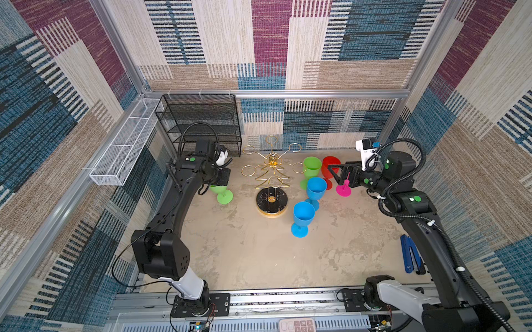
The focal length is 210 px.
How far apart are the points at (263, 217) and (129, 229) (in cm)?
55.2
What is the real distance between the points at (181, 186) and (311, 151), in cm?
89.2
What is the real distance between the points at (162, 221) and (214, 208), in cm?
54.5
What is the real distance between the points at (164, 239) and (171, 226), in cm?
3.1
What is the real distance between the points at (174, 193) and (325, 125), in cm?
88.5
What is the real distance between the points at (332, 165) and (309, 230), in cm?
38.2
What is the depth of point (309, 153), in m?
1.24
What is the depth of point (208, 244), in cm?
89.3
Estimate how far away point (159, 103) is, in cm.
89.6
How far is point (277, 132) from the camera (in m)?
1.17
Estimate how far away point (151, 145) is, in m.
1.05
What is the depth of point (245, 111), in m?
1.06
